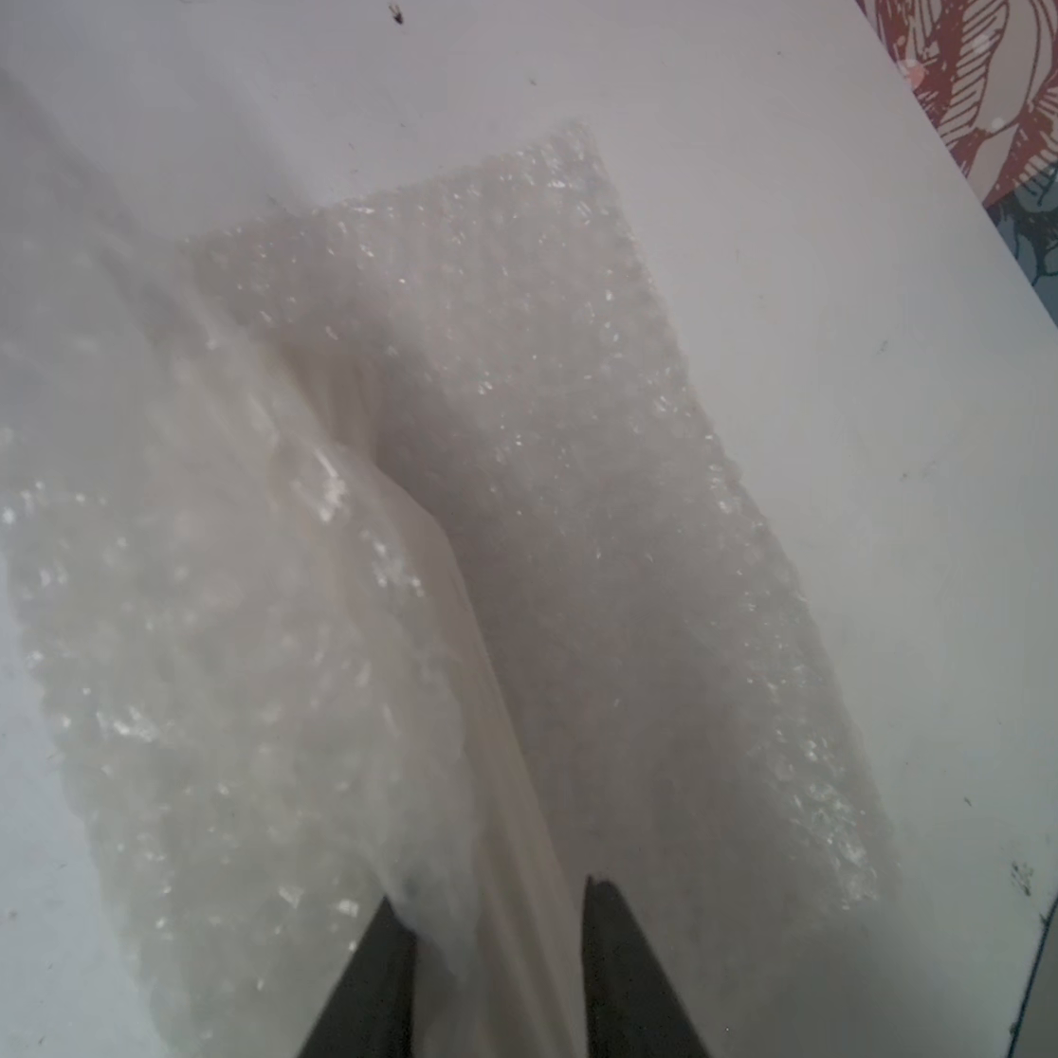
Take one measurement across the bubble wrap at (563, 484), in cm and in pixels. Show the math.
True span ≈ 25.6 cm
Edges: (385, 193), (828, 916)
Span in the image = √((828 - 385)² + (916 - 193)²) = 848 px
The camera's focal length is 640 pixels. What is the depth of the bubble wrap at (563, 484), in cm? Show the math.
Distance = focal length · true span / span in the image = 640 · 25.6 / 848 = 19.3 cm
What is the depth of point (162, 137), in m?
0.171
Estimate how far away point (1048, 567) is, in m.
0.296
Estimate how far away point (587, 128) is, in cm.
23.4
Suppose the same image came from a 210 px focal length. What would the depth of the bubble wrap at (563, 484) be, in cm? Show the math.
Distance = focal length · true span / span in the image = 210 · 25.6 / 848 = 6.3 cm
